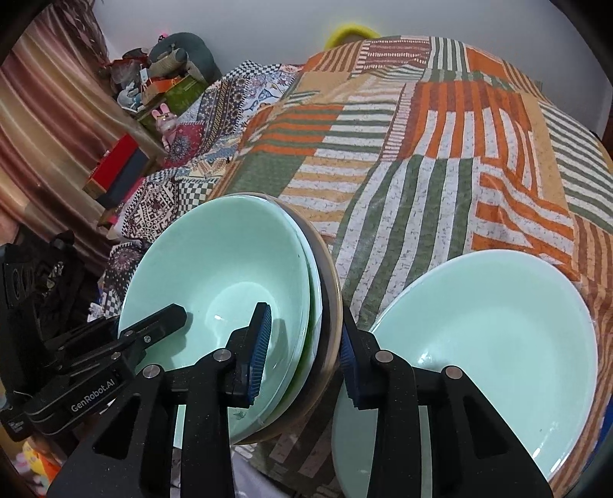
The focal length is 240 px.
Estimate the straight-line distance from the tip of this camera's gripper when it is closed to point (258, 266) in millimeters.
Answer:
45

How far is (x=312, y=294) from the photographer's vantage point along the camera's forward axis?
3.60 inches

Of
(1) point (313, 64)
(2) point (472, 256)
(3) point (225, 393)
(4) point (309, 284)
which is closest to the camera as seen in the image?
(3) point (225, 393)

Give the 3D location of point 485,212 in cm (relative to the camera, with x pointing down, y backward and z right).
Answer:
(-3.1, -13.1, 13.4)

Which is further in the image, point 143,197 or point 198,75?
point 198,75

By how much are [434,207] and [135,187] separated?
0.890 m

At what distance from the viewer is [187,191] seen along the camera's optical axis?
1.769ft

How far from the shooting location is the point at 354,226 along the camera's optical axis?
0.186m

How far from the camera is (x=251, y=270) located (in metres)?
0.154

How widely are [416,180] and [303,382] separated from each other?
0.172 metres

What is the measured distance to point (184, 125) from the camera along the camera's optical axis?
720 millimetres

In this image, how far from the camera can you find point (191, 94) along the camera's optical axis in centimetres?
111.8

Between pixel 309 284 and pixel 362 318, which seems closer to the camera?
pixel 309 284

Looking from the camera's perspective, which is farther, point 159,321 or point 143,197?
point 143,197

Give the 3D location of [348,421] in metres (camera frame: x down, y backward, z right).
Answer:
(0.090, -0.104, 0.026)

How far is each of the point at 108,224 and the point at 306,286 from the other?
0.985 m

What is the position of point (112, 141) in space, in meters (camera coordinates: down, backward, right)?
(-0.747, -1.064, -1.240)

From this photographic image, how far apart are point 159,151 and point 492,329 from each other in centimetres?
182.3

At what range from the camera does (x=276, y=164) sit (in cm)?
27.2

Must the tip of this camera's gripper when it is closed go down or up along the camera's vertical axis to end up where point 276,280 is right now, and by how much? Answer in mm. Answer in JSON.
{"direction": "up", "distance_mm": 21}

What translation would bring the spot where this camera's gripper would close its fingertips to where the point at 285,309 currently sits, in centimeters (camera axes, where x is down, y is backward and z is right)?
(-0.5, -0.5, -0.9)

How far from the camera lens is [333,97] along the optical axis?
30.6 centimetres

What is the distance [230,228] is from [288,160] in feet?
0.514

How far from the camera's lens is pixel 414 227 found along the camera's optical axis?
0.523ft

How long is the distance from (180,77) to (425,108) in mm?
1571

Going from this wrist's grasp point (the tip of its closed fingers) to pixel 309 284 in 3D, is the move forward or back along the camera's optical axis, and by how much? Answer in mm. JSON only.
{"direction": "back", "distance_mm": 36}

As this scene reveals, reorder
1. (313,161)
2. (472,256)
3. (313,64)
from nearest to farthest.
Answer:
(472,256) < (313,161) < (313,64)
